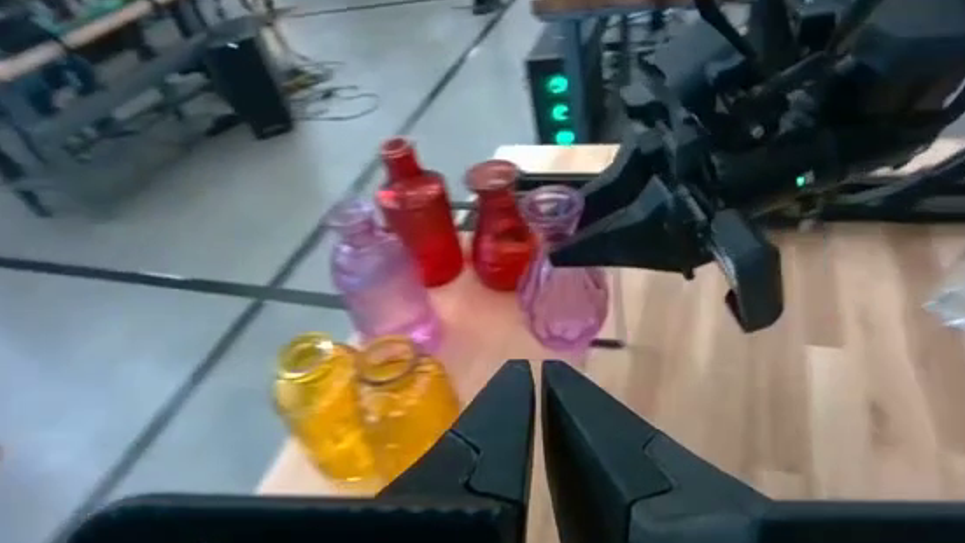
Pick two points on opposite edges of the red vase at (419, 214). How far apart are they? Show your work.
Actual span ~ 12.9 cm
Opposite edges: (389, 140), (447, 280)
Apparent span = sqrt((447 - 389)**2 + (280 - 140)**2) = 152 px
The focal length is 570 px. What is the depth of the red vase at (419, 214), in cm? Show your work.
Distance from the camera = focal length * actual span / apparent span = 570 * 12.9 / 152 = 48.4 cm
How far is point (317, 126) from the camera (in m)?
3.356
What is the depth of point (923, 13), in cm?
21.6
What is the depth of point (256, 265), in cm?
241.7
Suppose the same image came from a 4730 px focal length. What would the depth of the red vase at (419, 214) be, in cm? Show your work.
Distance from the camera = focal length * actual span / apparent span = 4730 * 12.9 / 152 = 401.4 cm
